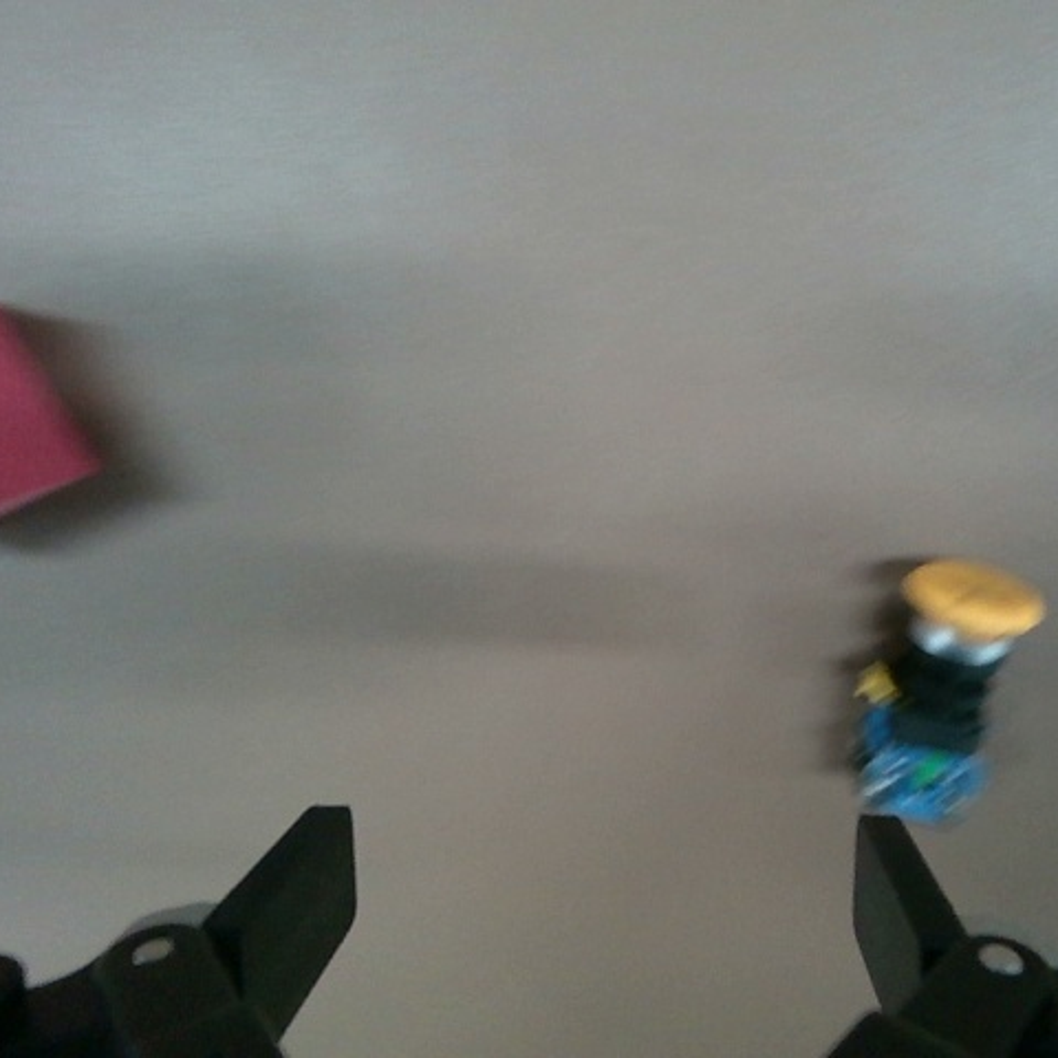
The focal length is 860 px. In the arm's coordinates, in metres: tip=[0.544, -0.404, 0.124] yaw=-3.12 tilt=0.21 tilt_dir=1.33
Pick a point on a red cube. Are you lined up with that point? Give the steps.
Red cube: pixel (18, 450)
Going straight down, the gripper lands at: (648, 613)
Gap right in the image ≈ -0.183 m
Gap up in the image ≈ 0.063 m
Image right, in the arm's axes = (cos(yaw), sin(yaw)) = (cos(-3.12), sin(-3.12)) = (-1.000, -0.022)
Image up, in the arm's axes = (-sin(yaw), cos(yaw)) = (0.022, -1.000)
Move = gap right * image right + gap up * image up = -0.183 * (-1.000, -0.022) + 0.063 * (0.022, -1.000) = (0.184, -0.059) m
Goal = tip + move = (0.544, -0.404) + (0.184, -0.059) = (0.728, -0.463) m
Length of the move = sqrt(0.184^2 + (-0.059)^2) = 0.193 m
Lined up (within 0.02 m)? 0.193 >= 0.02, so no
